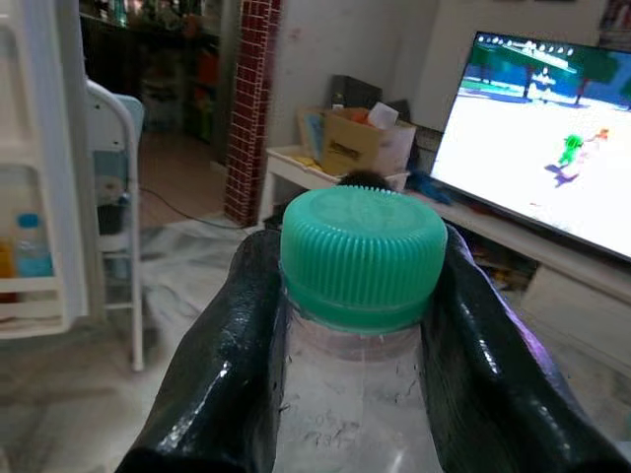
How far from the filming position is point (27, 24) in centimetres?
54.9

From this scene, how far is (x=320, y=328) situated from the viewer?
72 millimetres

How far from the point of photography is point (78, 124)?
2.126 feet

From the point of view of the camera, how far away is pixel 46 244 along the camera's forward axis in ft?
2.346

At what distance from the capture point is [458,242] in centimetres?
8.3

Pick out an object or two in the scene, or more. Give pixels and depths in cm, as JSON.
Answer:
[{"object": "green cap", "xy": [361, 254], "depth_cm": 6.3}]

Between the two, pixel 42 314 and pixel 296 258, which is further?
pixel 42 314

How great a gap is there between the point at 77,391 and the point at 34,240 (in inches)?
17.69

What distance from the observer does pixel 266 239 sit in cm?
8.3

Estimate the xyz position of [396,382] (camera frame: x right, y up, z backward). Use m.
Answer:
(0.016, -0.030, -0.079)

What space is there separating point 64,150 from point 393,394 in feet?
2.307

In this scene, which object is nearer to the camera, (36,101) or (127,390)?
(36,101)

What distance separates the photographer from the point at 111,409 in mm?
932

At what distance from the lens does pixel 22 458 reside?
2.702 feet

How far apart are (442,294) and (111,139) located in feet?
2.990

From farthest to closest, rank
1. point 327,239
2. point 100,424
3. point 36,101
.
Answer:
point 100,424 > point 36,101 > point 327,239

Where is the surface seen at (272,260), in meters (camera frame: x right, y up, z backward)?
(-0.008, -0.006, -0.076)
